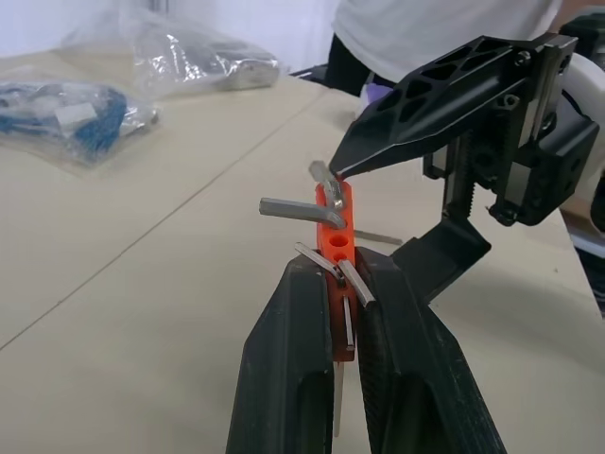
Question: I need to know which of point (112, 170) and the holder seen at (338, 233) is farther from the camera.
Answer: Point (112, 170)

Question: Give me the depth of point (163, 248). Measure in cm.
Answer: 29.2 cm

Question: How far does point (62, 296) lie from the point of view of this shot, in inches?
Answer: 9.4 in

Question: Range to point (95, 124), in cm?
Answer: 36.9 cm

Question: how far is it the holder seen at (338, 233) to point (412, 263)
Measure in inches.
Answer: 2.9 in

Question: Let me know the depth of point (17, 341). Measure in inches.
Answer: 8.3 in

